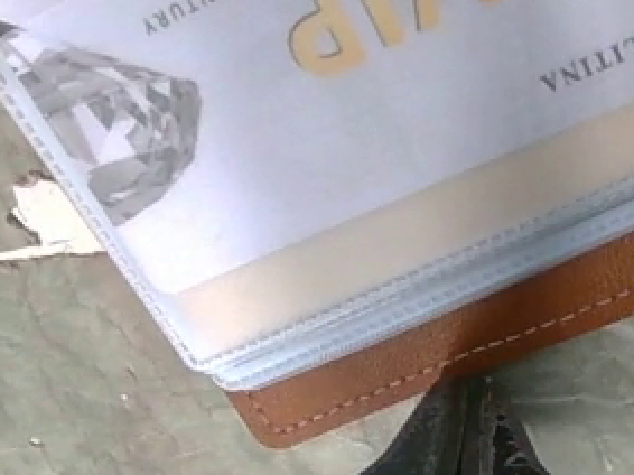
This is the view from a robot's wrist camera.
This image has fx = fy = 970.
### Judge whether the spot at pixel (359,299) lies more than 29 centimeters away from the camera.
Nope.

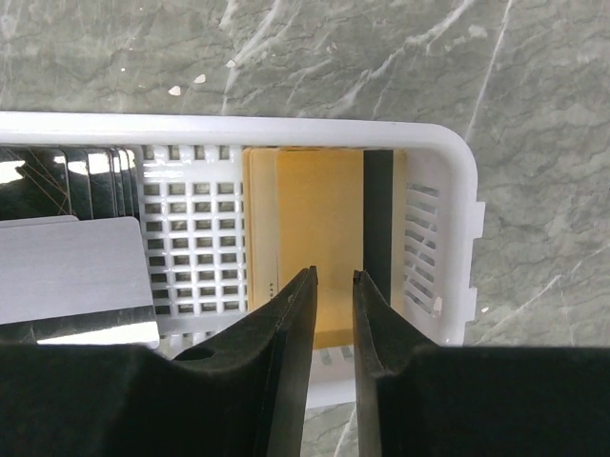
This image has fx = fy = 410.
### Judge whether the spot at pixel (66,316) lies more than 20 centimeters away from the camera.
Nope.

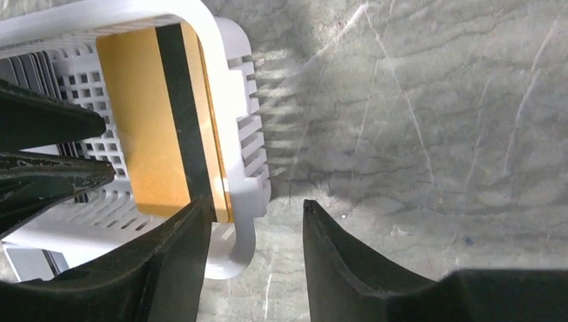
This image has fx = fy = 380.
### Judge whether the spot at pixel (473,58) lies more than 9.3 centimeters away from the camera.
Yep.

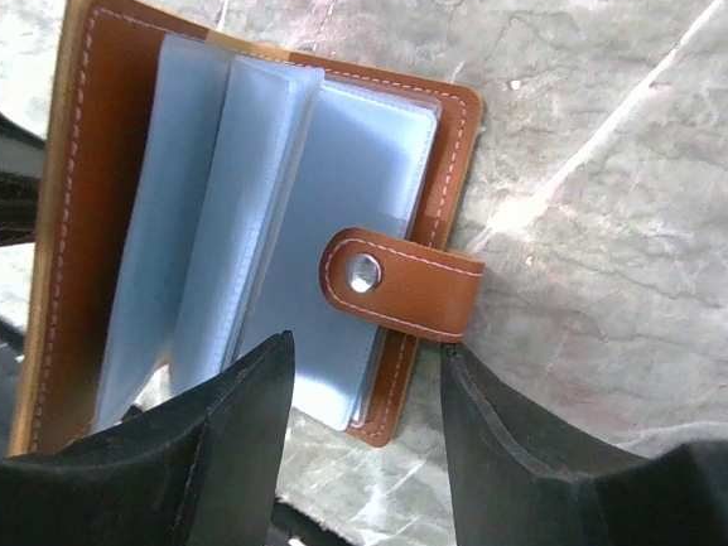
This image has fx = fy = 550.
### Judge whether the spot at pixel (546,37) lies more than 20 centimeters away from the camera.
Nope.

